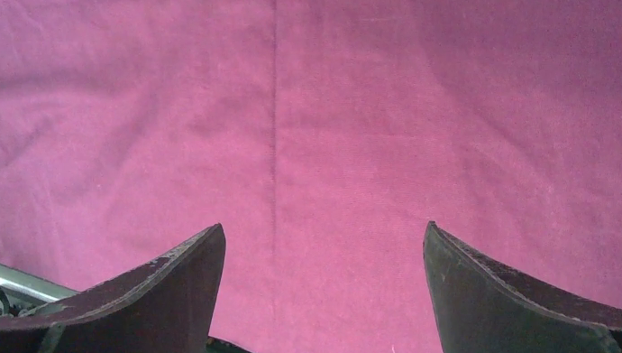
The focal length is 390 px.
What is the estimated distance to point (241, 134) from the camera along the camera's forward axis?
0.989ft

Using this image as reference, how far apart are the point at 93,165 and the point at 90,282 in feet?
0.454

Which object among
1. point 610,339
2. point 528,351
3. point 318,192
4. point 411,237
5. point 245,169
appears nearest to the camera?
point 610,339

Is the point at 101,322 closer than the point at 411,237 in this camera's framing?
Yes

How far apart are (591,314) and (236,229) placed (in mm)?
282

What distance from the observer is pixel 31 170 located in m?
0.428

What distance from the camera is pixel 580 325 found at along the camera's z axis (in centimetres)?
5.7

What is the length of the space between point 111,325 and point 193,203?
0.275 meters

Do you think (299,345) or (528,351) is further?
(299,345)

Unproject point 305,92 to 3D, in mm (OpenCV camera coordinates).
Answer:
(-4, -58, 271)

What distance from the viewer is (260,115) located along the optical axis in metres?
0.291

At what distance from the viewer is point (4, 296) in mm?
500

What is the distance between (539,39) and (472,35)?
34 mm

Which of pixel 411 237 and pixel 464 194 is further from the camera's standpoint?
pixel 411 237

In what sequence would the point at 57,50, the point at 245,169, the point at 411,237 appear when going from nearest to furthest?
the point at 411,237 < the point at 245,169 < the point at 57,50

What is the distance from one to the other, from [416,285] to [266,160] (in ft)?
0.467

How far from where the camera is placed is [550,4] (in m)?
0.200

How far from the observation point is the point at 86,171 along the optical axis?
0.389 metres

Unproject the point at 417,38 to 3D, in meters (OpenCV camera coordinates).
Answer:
(0.064, -0.082, 0.232)

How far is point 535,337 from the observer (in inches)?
2.68

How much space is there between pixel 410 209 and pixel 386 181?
0.024m

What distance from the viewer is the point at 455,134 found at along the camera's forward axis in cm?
23.5

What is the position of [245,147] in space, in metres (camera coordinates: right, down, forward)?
(-0.050, -0.022, 0.303)
